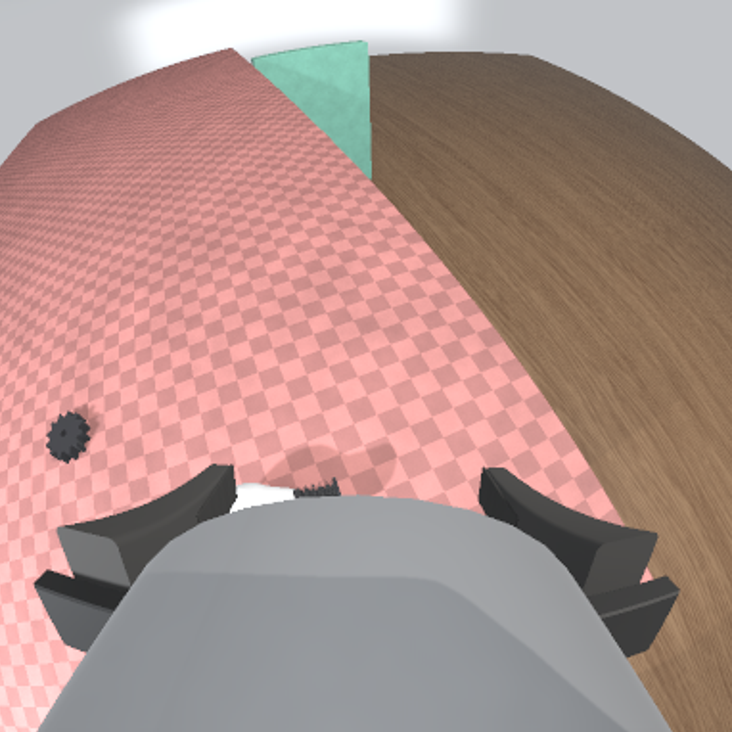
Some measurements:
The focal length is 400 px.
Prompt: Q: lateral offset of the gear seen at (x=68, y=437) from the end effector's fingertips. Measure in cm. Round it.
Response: My estimate is 24 cm to the left.

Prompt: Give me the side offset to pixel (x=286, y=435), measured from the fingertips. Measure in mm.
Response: It's 51 mm to the left.

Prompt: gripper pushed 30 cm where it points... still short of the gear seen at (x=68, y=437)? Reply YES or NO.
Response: NO

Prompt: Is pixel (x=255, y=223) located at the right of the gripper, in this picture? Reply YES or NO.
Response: NO

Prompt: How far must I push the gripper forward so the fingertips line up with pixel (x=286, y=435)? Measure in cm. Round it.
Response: Close to 15 cm.

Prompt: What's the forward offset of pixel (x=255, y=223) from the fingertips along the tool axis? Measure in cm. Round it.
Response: Something like 33 cm.

